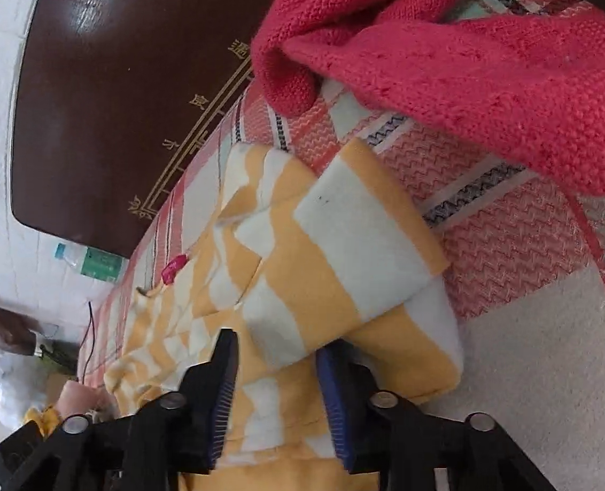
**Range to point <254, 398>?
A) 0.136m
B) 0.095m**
A) 0.136m

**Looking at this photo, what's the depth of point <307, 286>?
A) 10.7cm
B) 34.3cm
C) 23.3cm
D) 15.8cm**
A) 10.7cm

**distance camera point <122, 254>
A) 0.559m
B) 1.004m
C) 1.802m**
A) 0.559m

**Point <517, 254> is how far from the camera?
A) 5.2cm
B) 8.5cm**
B) 8.5cm

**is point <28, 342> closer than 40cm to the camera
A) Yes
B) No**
B) No

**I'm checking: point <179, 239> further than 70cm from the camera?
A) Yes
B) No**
B) No

